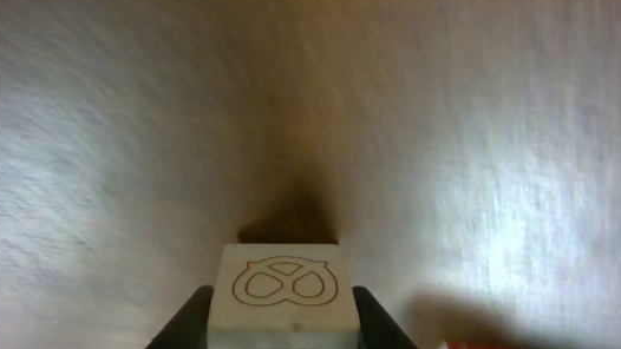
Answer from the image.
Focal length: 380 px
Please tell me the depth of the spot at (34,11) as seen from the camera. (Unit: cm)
7 cm.

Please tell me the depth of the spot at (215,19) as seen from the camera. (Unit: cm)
7 cm.

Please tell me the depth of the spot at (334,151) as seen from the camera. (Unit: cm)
9 cm.

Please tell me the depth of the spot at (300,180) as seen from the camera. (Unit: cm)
9 cm.

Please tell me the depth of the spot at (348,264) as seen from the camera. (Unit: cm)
11 cm.

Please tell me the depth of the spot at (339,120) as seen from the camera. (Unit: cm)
8 cm.

